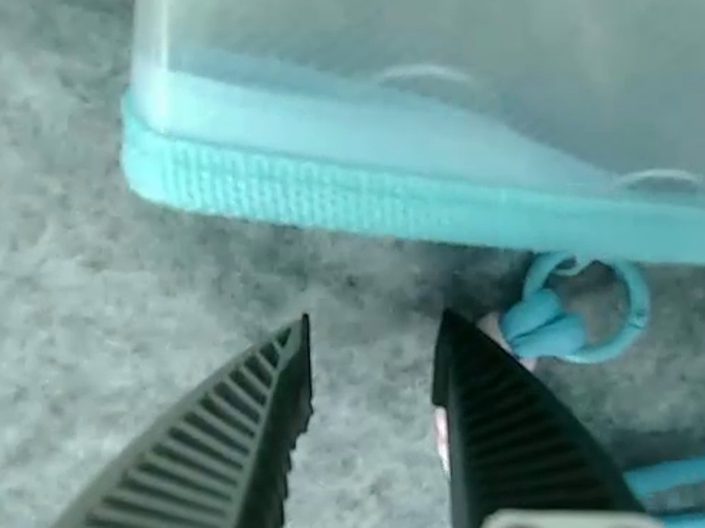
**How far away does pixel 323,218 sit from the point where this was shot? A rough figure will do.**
I'd say 0.09 meters.

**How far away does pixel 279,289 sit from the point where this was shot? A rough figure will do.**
I'd say 0.13 meters.

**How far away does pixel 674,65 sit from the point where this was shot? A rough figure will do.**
I'd say 0.10 meters.

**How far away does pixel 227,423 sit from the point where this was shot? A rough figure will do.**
I'd say 0.10 meters.

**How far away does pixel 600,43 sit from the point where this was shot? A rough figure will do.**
I'd say 0.10 meters.

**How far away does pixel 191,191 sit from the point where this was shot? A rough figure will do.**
I'd say 0.09 meters.

